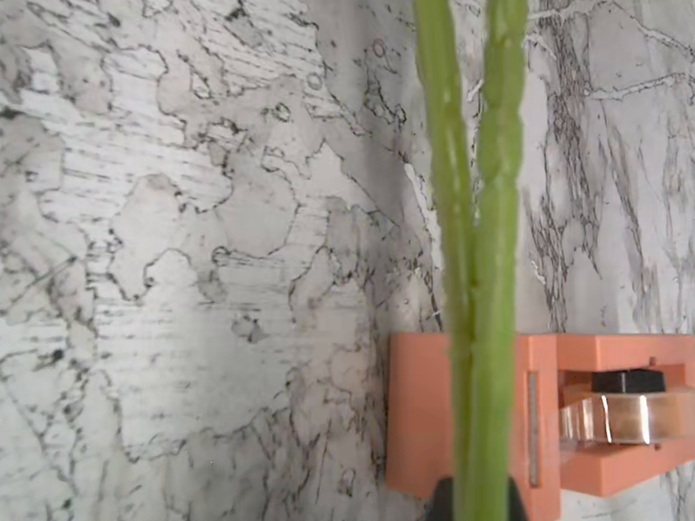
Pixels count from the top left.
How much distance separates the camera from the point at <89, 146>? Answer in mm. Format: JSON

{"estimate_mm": 139}

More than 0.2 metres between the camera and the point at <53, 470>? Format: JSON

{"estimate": false}

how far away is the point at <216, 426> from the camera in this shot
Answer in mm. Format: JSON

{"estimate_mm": 150}

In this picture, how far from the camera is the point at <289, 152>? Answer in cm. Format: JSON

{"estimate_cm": 16.8}

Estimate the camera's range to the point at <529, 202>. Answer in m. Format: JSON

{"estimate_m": 0.236}

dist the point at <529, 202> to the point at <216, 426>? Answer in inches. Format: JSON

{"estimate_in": 6.2}

